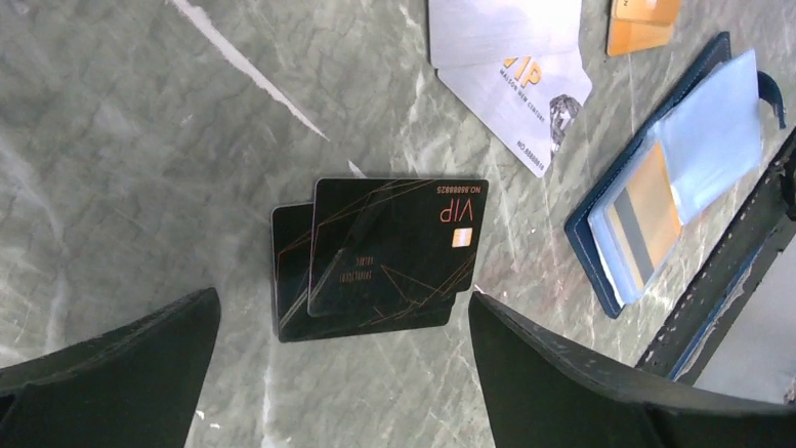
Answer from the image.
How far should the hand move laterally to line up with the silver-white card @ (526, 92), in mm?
79 mm right.
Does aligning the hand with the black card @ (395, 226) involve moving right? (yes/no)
Yes.
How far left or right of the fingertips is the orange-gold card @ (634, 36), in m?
0.14 m right.
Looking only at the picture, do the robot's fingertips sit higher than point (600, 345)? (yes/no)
Yes.
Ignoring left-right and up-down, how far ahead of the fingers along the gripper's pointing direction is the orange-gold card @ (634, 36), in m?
0.14 m.
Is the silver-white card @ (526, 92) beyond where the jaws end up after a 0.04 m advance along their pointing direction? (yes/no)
Yes.
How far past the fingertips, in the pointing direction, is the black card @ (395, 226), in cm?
4 cm.
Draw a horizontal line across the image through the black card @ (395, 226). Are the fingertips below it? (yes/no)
Yes.
